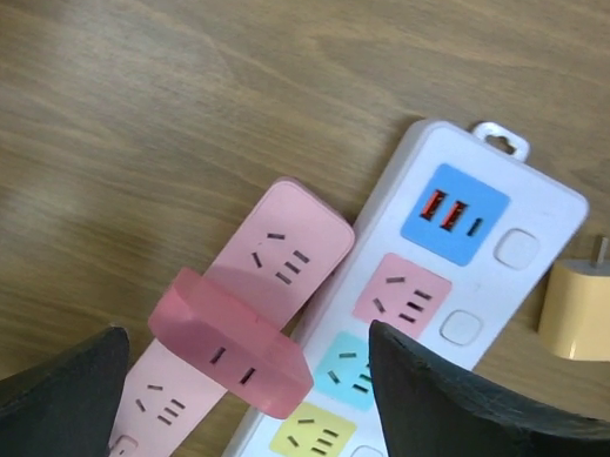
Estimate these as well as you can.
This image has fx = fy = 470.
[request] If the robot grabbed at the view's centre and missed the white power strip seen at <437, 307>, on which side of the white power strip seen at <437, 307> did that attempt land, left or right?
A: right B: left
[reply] B
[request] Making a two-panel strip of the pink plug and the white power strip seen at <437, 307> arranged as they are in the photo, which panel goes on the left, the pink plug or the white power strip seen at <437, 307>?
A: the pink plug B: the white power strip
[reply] A
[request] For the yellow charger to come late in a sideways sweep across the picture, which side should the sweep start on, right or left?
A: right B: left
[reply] B
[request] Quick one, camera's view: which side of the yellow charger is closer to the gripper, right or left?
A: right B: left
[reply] B
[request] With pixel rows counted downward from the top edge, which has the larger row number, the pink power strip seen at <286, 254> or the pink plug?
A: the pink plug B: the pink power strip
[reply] A
